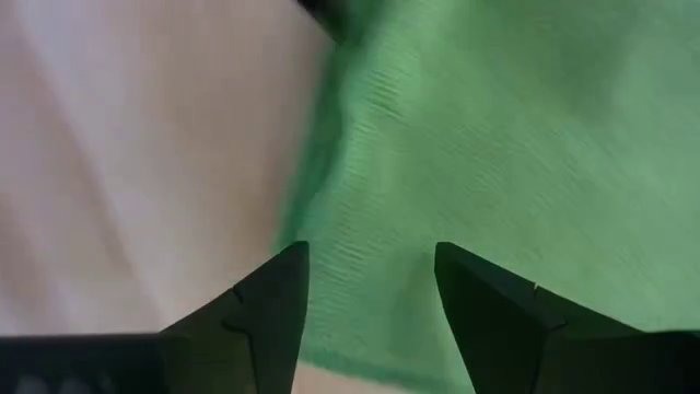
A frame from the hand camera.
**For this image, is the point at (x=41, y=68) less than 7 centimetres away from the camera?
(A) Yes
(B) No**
(B)

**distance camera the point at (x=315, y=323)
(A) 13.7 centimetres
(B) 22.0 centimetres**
(A)

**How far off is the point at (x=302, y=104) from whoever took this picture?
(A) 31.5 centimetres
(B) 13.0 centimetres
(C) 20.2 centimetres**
(B)

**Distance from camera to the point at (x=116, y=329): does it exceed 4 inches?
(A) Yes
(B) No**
(A)

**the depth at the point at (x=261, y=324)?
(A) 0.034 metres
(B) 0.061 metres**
(B)

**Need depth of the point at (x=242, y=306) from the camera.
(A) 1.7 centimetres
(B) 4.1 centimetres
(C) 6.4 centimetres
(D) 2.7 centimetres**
(C)

